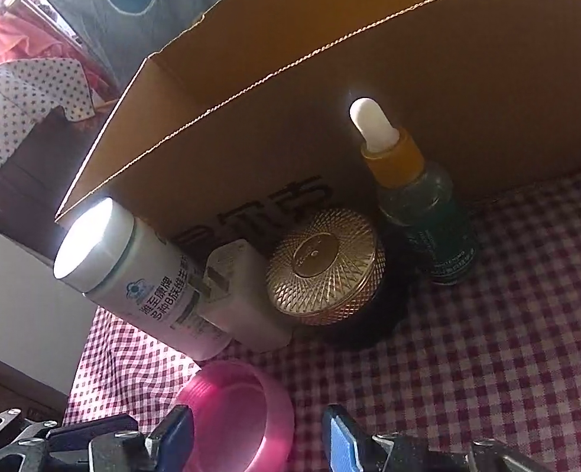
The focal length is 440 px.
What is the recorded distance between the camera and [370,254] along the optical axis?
17.3 centimetres

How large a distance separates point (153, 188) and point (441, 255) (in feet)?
0.454

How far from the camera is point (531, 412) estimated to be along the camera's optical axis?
136 mm

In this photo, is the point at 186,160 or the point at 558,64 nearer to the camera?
the point at 558,64

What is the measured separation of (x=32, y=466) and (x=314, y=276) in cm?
13.3

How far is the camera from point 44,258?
40.99 inches

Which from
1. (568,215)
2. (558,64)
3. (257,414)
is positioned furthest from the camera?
(257,414)

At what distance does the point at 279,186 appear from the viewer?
0.685 feet

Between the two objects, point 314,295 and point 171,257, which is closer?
point 314,295

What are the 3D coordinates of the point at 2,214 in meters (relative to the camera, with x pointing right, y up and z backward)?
(-0.725, 0.082, -0.955)

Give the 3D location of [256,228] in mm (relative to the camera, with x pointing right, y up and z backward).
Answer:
(-18, 4, -234)

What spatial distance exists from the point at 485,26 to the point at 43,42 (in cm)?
189.0

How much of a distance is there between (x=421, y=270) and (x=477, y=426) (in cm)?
7.3

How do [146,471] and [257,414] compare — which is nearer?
[146,471]

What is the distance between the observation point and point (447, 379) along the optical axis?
16.4cm

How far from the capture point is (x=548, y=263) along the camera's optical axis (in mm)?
166

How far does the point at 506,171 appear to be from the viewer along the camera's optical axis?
18.8 cm

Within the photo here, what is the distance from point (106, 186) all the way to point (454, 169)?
16.8 cm

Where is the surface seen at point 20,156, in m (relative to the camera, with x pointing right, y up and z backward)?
(-0.712, 0.241, -1.020)

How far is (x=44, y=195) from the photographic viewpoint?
1.076 metres

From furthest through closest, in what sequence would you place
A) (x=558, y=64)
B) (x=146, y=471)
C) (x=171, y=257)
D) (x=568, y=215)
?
(x=171, y=257) > (x=568, y=215) > (x=558, y=64) > (x=146, y=471)

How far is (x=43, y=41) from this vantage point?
1503mm

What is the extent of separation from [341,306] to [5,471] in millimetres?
132
